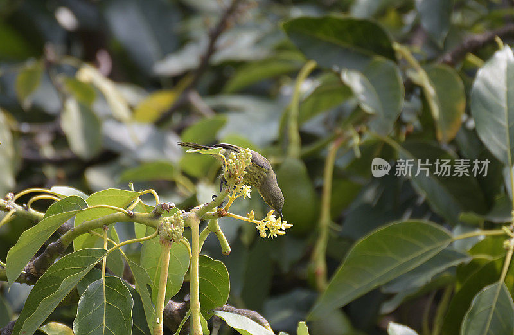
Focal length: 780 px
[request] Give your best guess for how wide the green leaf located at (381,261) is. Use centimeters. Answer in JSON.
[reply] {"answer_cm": 4.9}
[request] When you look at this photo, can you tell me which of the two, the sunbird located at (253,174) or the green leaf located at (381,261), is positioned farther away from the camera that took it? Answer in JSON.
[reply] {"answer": "green leaf"}
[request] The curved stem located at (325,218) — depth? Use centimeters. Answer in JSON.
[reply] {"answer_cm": 96.4}
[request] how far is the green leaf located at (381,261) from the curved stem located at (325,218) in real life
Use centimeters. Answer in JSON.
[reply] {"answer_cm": 18.9}
